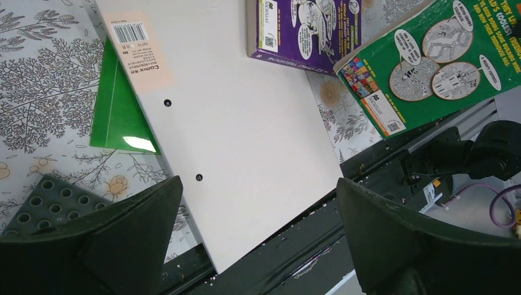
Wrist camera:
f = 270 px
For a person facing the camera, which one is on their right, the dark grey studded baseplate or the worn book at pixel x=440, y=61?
the dark grey studded baseplate

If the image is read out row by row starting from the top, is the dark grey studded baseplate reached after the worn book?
yes

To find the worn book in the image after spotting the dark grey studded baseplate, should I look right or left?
right

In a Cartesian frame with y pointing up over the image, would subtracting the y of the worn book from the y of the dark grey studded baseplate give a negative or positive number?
negative

